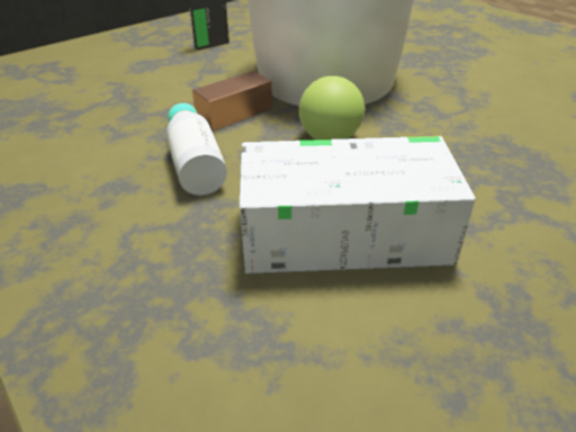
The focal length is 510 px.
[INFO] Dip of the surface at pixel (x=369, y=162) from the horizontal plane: 0°
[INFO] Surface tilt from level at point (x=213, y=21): 90°
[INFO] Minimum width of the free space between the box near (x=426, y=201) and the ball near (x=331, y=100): 0.077 meters
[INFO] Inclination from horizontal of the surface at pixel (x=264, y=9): 88°
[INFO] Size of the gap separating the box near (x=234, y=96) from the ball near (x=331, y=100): 0.058 meters
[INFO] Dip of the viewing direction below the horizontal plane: 39°
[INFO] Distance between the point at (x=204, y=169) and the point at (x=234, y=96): 0.134 meters
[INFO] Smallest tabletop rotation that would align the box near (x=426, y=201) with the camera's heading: 88°
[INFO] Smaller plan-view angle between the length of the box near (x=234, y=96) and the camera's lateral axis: 38°
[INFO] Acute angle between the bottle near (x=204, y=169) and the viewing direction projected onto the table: 18°
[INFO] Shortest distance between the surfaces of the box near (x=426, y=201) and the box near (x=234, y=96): 0.139 meters
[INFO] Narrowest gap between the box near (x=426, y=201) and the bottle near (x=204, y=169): 0.030 meters
